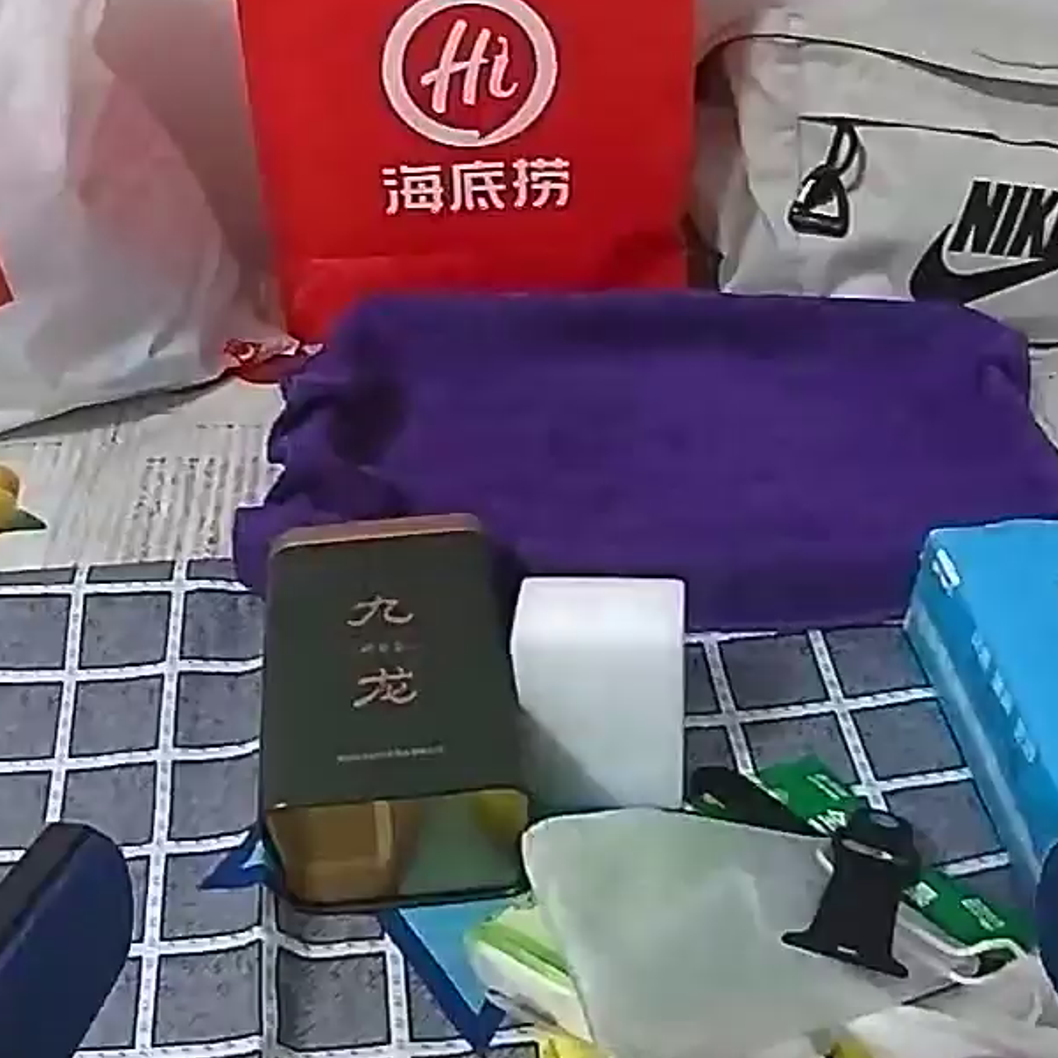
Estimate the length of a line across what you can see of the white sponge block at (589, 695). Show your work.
Actual span ≈ 5.0 cm
Endpoints: (517, 695), (683, 695)
Span in pixels = 683 − 517 = 166 px
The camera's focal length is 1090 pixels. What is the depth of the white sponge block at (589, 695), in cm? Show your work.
Depth = focal length × actual span / span in pixels = 1090 × 5.0 / 166 = 32.8 cm
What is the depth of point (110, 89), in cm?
44.5
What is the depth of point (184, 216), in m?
0.511
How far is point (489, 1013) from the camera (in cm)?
29.8
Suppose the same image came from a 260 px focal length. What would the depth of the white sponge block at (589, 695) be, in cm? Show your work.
Depth = focal length × actual span / span in pixels = 260 × 5.0 / 166 = 7.8 cm
